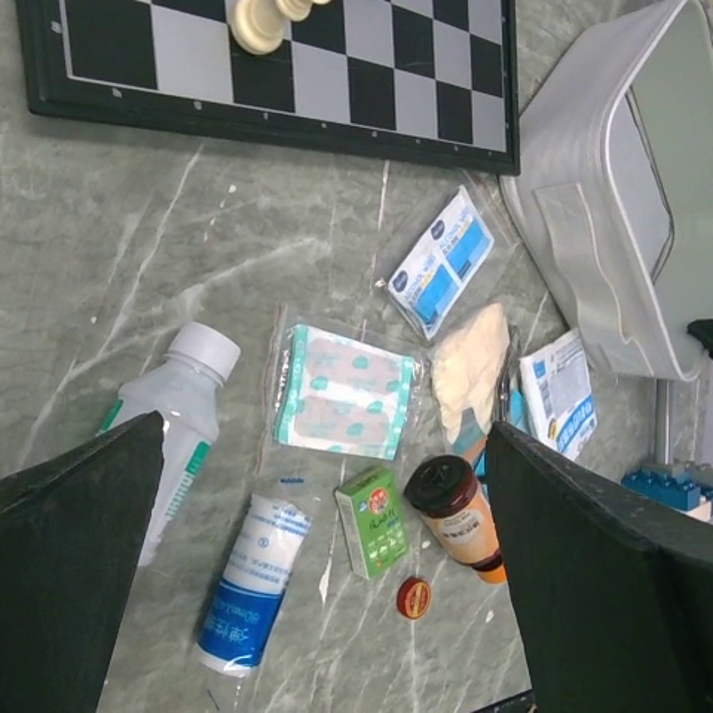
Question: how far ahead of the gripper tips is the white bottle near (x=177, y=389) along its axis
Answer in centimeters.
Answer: About 6.1cm along the axis.

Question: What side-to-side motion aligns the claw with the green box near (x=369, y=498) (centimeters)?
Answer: I'd say 1.9cm to the right.

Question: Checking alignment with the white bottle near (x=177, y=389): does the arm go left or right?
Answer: Easy: left.

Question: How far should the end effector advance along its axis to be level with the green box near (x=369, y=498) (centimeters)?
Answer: About 7.3cm, forward only.

